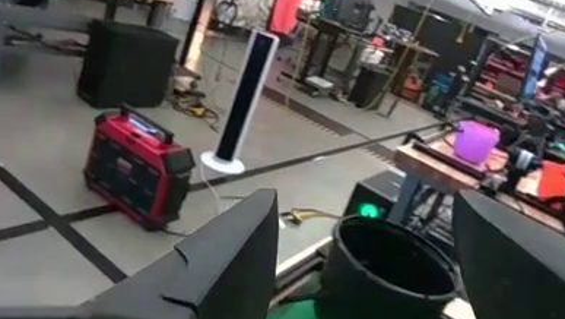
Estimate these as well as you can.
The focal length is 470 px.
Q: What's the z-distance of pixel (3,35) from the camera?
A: 3.12 m.
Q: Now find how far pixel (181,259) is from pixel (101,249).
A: 2.13 m.
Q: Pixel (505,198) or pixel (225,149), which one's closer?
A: Pixel (505,198).
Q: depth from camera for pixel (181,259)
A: 0.07 m.
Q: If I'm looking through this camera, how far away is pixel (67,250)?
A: 1.98 m.
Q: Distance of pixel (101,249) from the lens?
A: 2.04 m.
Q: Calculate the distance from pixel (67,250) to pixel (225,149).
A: 1.40 m.
